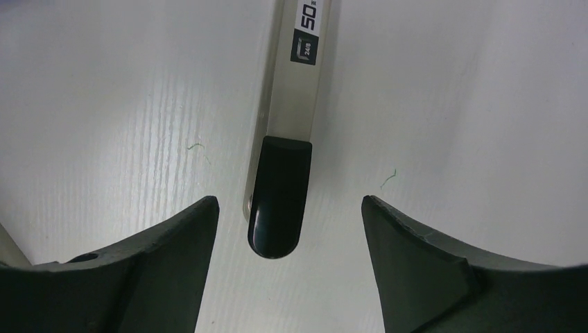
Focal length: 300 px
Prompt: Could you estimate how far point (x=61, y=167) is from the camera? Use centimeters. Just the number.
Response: 19

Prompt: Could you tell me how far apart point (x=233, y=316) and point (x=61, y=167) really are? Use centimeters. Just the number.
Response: 16

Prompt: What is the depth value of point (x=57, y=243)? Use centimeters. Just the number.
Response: 20

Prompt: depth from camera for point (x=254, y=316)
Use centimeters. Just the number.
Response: 23

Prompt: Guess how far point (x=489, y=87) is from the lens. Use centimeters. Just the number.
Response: 20

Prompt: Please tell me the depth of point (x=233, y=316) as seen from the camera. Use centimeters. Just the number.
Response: 23

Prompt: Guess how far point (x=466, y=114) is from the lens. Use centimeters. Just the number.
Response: 21

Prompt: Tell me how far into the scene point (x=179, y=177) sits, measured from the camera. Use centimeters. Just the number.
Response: 20

